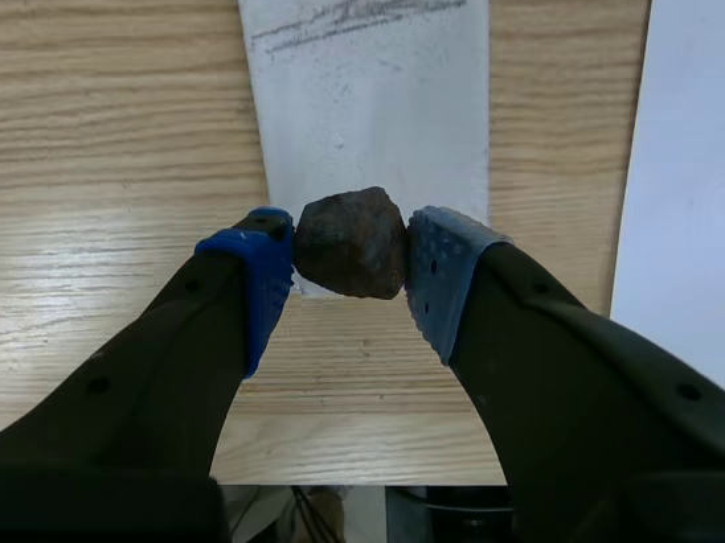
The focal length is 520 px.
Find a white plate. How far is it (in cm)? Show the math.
Location: (368, 79)
Endpoints: (249, 66), (488, 66)
Span in pixels = 488 - 249 = 239 px
Physical span ≈ 6.1 cm
Distance from the camera = focal length × physical span / span in pixels = 520 × 6.1 / 239 = 13.3 cm
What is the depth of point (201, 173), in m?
0.163
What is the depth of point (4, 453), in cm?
6.4
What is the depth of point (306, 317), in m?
0.178
